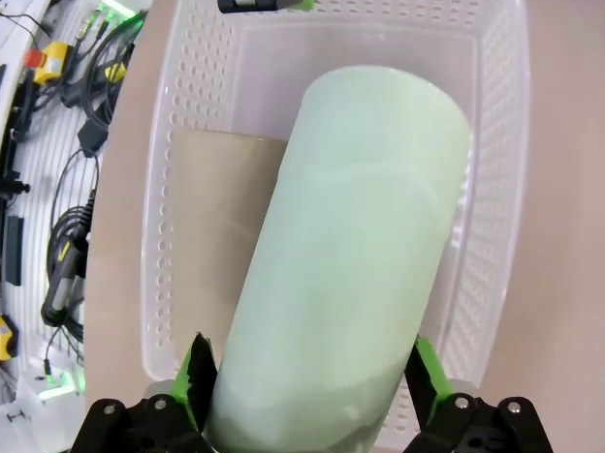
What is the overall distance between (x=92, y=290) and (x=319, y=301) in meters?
0.325

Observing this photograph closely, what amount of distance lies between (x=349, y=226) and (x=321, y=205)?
1.1 centimetres

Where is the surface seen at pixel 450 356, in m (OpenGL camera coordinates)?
(0.107, -0.094, -0.227)

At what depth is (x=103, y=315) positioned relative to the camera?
324 millimetres

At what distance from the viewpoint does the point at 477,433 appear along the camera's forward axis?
86 millimetres

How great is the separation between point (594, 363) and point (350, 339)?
247 mm

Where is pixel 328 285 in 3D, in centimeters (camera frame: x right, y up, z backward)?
(0.8, -1.8, -10.6)

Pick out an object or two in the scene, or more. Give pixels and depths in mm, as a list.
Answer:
- basket (160,237): 215 mm
- tan cup (222,222): 180 mm
- mint cup (353,256): 107 mm

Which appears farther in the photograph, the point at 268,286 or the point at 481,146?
the point at 481,146

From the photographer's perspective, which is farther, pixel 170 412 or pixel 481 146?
pixel 481 146

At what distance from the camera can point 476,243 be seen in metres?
0.220

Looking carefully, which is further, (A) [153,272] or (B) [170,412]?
(A) [153,272]

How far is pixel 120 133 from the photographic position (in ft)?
1.064

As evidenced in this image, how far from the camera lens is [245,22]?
0.939ft

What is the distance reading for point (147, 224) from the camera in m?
0.207

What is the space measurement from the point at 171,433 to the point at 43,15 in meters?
0.941

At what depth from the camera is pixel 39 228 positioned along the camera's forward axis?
567 millimetres

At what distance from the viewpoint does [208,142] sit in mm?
170
